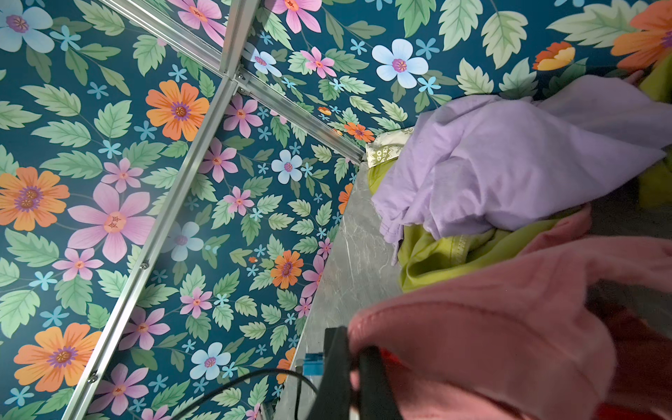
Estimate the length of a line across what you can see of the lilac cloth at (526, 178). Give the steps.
Physical size ≈ 11.3 cm
Edges: (513, 101), (534, 221)
Size in the image = √((534 − 513)² + (221 − 101)²) = 122 px
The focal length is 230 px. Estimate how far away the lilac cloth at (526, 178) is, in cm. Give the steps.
Depth = focal length × physical size ÷ size in the image = 230 × 11.3 ÷ 122 = 21.3 cm
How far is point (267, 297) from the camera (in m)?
0.667
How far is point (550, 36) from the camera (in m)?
0.232
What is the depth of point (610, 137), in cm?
21.3
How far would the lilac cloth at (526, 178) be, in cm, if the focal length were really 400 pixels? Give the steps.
Depth = focal length × physical size ÷ size in the image = 400 × 11.3 ÷ 122 = 37.0 cm
